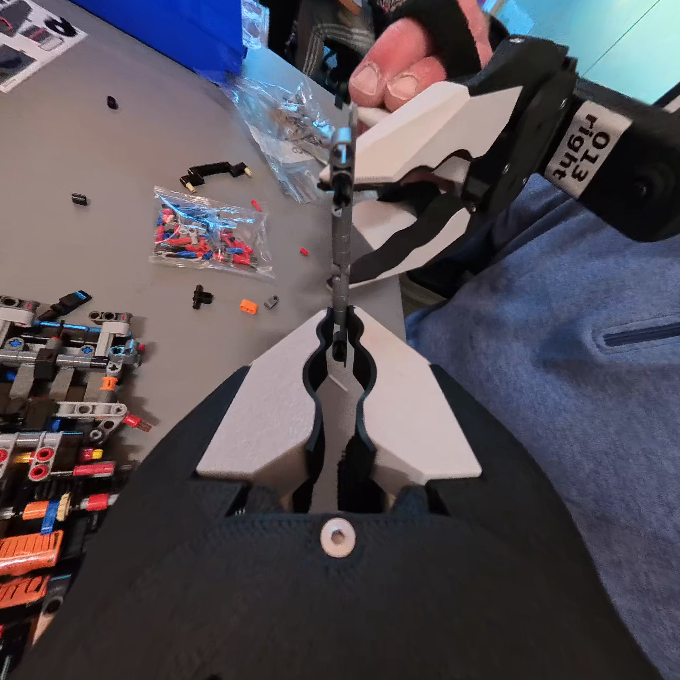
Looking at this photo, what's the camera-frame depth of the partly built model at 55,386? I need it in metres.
The camera is separated from the partly built model at 55,386 by 0.170m.

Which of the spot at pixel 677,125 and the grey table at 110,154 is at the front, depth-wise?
Looking at the spot at pixel 677,125 and the grey table at 110,154, the camera sits closer to the spot at pixel 677,125.

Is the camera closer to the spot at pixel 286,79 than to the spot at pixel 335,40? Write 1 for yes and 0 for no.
1

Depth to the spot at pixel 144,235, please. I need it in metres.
The camera is separated from the spot at pixel 144,235 by 0.251m.

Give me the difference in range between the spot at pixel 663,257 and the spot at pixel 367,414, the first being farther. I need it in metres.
The additional distance from the camera to the spot at pixel 663,257, beyond the spot at pixel 367,414, is 0.137m.

